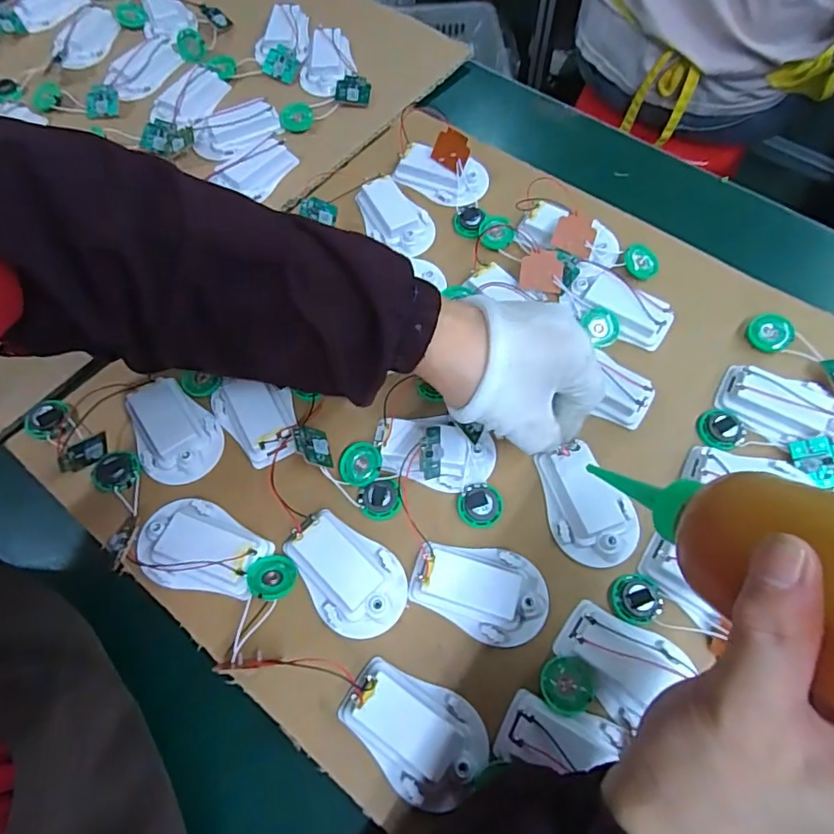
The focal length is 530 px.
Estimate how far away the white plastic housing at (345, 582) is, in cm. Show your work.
Endpoints: (301, 530), (395, 624)
Real span ≈ 7.9 cm
Apparent span = √((395 - 301)² + (624 - 530)²) = 133 px
Distance = focal length · real span / apparent span = 530 · 7.9 / 133 = 31.5 cm
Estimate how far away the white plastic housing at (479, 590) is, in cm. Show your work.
Endpoints: (408, 596), (549, 596)
Real span ≈ 8.2 cm
Apparent span = 549 - 408 = 141 px
Distance = focal length · real span / apparent span = 530 · 8.2 / 141 = 30.8 cm
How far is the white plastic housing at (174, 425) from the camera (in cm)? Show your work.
Endpoints: (150, 383), (197, 481)
Real span ≈ 7.3 cm
Apparent span = √((197 - 150)² + (481 - 383)²) = 109 px
Distance = focal length · real span / apparent span = 530 · 7.3 / 109 = 35.5 cm
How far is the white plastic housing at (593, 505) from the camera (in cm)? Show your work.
Endpoints: (572, 444), (619, 565)
Real span ≈ 8.1 cm
Apparent span = √((619 - 572)² + (565 - 444)²) = 130 px
Distance = focal length · real span / apparent span = 530 · 8.1 / 130 = 33.0 cm
